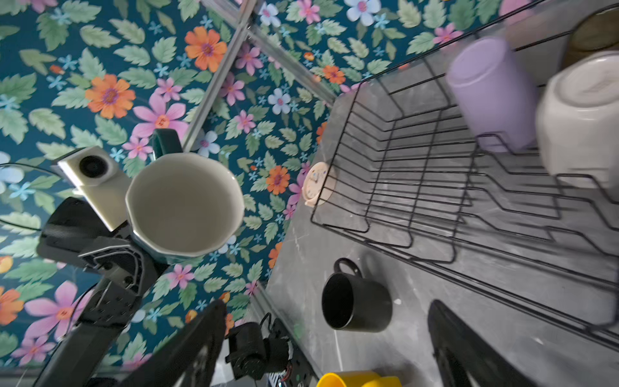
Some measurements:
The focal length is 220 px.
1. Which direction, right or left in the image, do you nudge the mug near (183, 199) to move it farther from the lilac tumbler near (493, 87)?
left
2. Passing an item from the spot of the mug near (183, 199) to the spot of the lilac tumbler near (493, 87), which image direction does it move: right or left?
right
